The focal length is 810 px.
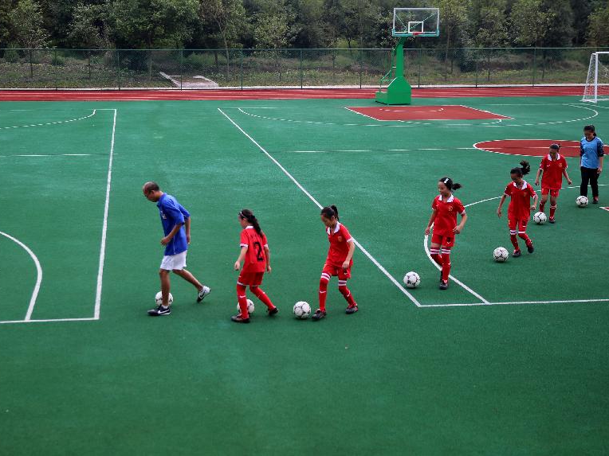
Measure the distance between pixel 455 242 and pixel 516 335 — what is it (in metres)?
5.23

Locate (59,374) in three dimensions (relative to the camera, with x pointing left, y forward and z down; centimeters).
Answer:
(299, 992, 179)

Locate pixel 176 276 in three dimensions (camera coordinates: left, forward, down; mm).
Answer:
(2216, 14049, 843)

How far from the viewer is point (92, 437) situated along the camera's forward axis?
27.4ft

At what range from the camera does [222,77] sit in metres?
57.7

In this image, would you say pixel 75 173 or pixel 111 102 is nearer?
pixel 75 173

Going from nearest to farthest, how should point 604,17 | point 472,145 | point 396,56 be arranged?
1. point 472,145
2. point 396,56
3. point 604,17

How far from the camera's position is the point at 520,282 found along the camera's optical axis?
13700 millimetres

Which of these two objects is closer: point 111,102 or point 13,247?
point 13,247

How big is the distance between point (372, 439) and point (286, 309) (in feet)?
13.9

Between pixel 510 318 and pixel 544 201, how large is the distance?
6887mm

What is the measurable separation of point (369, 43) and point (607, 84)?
25474mm

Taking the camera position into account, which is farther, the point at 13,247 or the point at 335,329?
the point at 13,247

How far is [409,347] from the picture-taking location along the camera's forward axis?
1083cm

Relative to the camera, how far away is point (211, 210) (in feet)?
61.7

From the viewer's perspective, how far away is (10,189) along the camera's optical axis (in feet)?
69.2

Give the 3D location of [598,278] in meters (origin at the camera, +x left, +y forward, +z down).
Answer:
(-5.09, 13.91, 0.89)

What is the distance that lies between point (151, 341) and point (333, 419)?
11.0 feet

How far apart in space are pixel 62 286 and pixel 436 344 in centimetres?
627

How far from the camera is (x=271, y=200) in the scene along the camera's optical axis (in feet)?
65.0

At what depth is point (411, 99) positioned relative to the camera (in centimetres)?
4713

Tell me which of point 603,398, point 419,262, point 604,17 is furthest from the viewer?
point 604,17

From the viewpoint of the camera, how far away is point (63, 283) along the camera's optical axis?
531 inches
